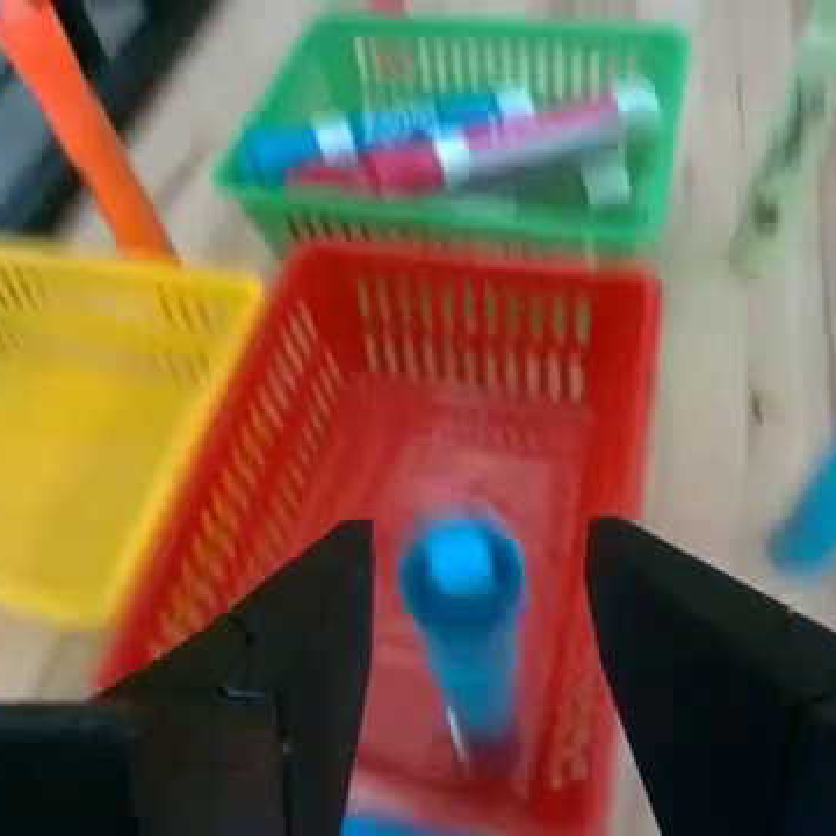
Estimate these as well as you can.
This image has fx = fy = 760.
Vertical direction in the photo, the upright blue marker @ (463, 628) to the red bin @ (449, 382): up.
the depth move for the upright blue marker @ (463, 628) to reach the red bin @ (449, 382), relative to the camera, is farther
